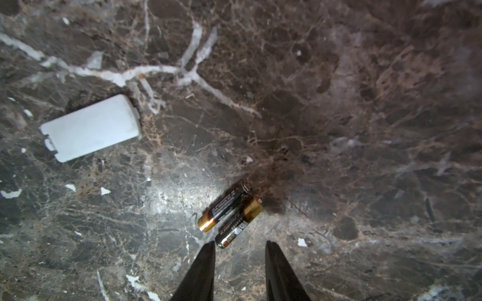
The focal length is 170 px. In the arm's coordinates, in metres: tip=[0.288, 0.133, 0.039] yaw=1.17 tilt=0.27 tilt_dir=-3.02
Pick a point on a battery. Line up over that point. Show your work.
Battery: at (226, 203)
Where the gripper would land: (240, 232)
Gap right in the image ≈ -0.009 m
Gap up in the image ≈ 0.018 m
Image right, in the arm's axes = (cos(yaw), sin(yaw)) = (cos(1.17), sin(1.17)) = (0.390, 0.921)
Image up, in the arm's axes = (-sin(yaw), cos(yaw)) = (-0.921, 0.390)
Move = gap right × image right + gap up × image up = -0.009 × (0.390, 0.921) + 0.018 × (-0.921, 0.390) = (-0.020, -0.001) m
Goal = tip + move = (0.288, 0.133) + (-0.020, -0.001) = (0.268, 0.132) m
Length of the move = √((-0.020)² + (-0.001)²) = 0.02002 m
Lined up to begin with (within 0.02 m)? 0.02002 ≥ 0.02, so no
